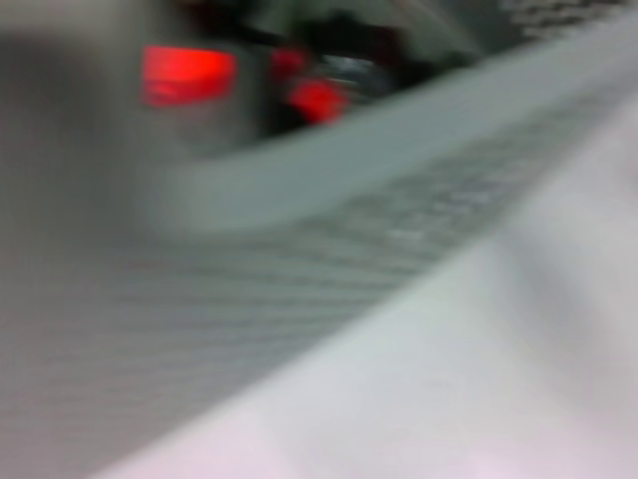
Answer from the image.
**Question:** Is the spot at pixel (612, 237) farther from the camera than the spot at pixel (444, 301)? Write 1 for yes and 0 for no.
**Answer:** 1

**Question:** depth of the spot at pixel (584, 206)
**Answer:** About 31.5 cm.

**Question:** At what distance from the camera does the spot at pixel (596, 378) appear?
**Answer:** About 26.7 cm.

